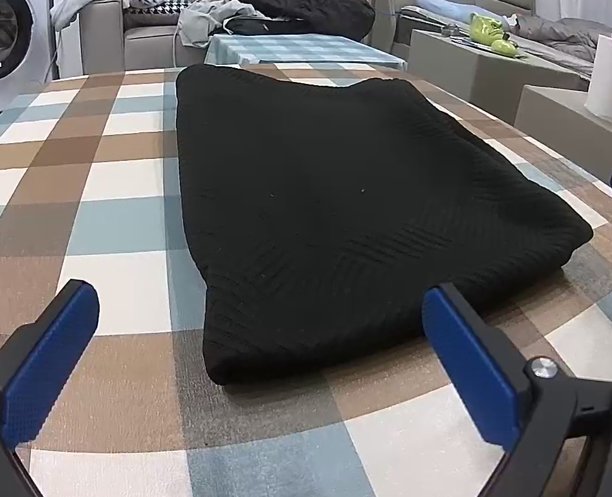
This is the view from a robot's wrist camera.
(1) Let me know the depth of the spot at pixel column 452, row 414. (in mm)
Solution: about 180 millimeters
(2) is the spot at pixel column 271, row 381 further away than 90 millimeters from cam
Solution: yes
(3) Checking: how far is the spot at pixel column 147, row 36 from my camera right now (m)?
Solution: about 1.503 meters
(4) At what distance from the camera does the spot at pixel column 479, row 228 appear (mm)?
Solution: about 273 millimeters
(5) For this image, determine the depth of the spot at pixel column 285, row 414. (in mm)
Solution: about 175 millimeters
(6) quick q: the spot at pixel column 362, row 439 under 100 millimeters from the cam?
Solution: no
